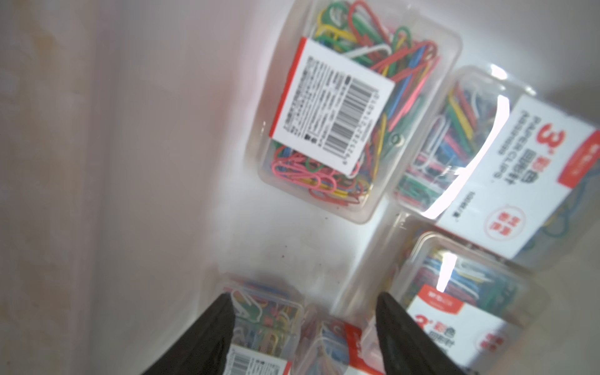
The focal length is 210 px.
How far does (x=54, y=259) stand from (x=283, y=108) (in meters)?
0.179

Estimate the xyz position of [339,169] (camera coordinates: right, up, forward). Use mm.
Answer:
(14, 6, 84)

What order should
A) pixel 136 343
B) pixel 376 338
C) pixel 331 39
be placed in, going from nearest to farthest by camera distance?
pixel 331 39, pixel 376 338, pixel 136 343

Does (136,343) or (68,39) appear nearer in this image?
(68,39)

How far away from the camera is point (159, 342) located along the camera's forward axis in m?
0.147

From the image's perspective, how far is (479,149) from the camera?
0.082 metres

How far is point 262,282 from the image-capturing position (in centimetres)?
12.4

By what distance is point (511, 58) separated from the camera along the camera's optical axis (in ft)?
0.269

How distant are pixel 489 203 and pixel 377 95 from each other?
2.44 inches

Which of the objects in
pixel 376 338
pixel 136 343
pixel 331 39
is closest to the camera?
pixel 331 39

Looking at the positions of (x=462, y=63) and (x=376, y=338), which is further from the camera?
(x=376, y=338)

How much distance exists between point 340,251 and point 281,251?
0.033 m

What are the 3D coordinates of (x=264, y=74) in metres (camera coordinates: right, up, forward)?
(-0.018, 0.047, 0.095)

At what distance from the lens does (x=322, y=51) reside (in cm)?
7.3

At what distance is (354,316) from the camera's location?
0.125 m

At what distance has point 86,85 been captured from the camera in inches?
4.13

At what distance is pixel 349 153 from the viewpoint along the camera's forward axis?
0.081 meters

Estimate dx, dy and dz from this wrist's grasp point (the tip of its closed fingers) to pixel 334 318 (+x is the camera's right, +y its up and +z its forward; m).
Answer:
(0.019, -0.025, 0.032)

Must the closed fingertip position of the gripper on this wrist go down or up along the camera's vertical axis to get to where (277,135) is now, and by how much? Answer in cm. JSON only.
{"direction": "up", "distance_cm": 6.9}

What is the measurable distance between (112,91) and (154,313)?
0.424 feet

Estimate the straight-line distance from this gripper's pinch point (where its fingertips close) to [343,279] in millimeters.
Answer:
33

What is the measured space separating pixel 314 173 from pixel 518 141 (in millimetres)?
78

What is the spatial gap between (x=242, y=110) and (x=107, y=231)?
0.361 ft

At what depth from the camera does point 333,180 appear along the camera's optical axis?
91 millimetres

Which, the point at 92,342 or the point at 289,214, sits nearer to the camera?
the point at 289,214

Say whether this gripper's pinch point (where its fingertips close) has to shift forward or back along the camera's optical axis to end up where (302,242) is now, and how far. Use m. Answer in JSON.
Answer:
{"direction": "forward", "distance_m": 0.020}

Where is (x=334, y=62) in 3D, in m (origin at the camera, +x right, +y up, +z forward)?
(0.011, 0.040, 0.073)
